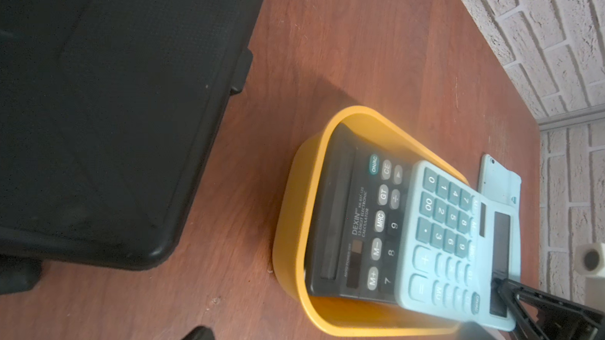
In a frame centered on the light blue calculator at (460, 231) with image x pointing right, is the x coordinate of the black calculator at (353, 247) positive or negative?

negative

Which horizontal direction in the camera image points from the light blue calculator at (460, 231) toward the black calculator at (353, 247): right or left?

left

